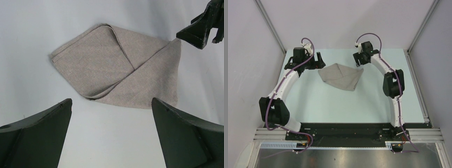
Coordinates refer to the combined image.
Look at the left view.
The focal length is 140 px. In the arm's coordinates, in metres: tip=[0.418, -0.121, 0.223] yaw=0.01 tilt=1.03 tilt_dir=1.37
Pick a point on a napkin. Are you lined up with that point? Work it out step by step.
Napkin: pixel (118, 70)
Going straight down, the gripper lands at: (84, 101)
Error right in the image ≈ 0.095 m
Error up in the image ≈ 0.086 m
Image right, in the arm's axes = (cos(yaw), sin(yaw)) = (cos(0.01), sin(0.01)) = (1.000, 0.010)
Image up, in the arm's axes = (-sin(yaw), cos(yaw)) = (-0.010, 1.000)
Move = error right × image right + error up × image up = 0.095 × (1.000, 0.010) + 0.086 × (-0.010, 1.000) = (0.094, 0.087) m
Target = tip + move = (0.418, -0.121) + (0.094, 0.087) = (0.512, -0.034) m
Length of the move = √(0.094² + 0.087²) = 0.128 m
Lined up (within 0.02 m)? 0.128 ≥ 0.02, so no
